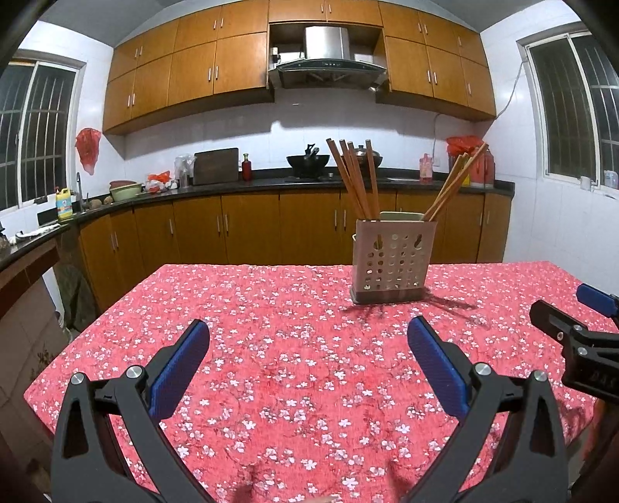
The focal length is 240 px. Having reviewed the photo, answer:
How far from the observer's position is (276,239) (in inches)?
60.31

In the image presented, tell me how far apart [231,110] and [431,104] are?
1742 millimetres

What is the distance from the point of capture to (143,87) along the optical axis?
1281mm

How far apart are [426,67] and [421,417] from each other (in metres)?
2.17

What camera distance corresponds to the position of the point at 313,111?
1.78 m

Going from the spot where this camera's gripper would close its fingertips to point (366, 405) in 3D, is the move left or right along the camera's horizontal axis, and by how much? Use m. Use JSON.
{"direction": "right", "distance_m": 0.058}

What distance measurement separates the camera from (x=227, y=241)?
152.5 centimetres

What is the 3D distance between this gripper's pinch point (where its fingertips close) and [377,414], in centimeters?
15.2

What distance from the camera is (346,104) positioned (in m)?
1.76

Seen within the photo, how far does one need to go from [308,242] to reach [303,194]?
310 millimetres

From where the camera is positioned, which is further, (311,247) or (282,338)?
(311,247)

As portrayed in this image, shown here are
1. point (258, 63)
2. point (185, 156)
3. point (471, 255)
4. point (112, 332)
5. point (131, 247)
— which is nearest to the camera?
point (112, 332)

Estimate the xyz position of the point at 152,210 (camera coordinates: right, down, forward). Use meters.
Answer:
(-1.125, -0.293, 1.439)

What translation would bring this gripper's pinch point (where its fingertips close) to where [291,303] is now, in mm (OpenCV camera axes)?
(-29, 54, 265)

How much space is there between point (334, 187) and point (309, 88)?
1.04 meters

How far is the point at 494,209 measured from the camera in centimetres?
149.2

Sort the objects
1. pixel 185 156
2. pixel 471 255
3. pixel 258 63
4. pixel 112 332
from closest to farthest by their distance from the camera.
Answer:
1. pixel 112 332
2. pixel 258 63
3. pixel 471 255
4. pixel 185 156

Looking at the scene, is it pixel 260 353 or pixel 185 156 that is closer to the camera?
pixel 260 353

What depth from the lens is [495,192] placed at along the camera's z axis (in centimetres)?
145.0

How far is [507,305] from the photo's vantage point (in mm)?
331

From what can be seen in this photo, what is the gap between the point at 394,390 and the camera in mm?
213

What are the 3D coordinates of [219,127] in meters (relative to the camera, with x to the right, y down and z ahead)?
(-0.782, -1.086, 1.798)

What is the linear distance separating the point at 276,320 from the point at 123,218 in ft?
5.39

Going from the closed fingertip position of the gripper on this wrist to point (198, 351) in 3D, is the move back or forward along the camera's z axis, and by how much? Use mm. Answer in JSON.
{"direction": "back", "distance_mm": 35}

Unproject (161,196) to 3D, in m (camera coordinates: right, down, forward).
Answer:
(-1.027, -0.385, 1.412)

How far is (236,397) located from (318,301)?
223 mm

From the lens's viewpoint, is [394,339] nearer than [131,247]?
Yes
